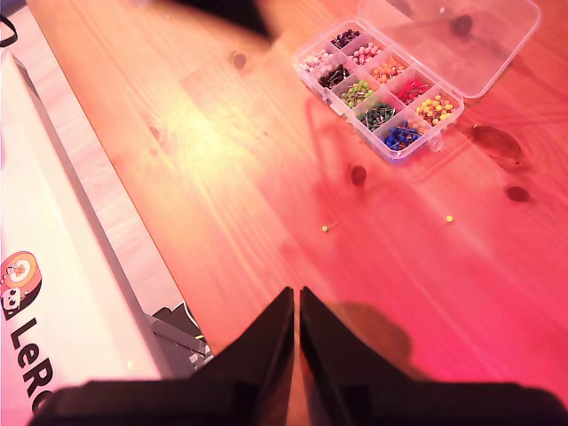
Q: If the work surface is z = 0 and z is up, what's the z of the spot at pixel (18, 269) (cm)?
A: It's 1.8 centimetres up.
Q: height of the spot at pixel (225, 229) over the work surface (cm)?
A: It's 0.0 centimetres up.
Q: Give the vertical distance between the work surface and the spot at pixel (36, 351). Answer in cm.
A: It's 1.8 centimetres up.
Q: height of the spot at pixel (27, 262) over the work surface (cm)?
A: Its height is 1.8 centimetres.
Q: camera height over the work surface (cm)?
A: It's 25.7 centimetres up.
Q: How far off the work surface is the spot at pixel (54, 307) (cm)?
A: Its height is 1.7 centimetres.
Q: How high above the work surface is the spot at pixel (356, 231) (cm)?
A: It's 0.0 centimetres up.
